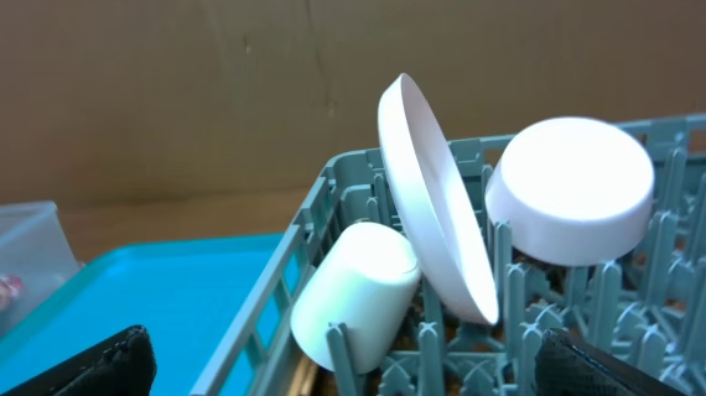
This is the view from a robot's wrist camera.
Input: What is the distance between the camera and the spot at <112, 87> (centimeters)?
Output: 63.7 centimeters.
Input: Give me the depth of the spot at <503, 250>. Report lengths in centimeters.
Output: 29.7 centimeters.
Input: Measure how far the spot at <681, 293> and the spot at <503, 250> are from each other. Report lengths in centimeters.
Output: 14.7 centimeters.
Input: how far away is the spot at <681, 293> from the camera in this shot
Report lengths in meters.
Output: 0.312 meters.
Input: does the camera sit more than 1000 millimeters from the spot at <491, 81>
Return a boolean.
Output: False
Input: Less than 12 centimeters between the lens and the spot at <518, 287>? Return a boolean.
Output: False
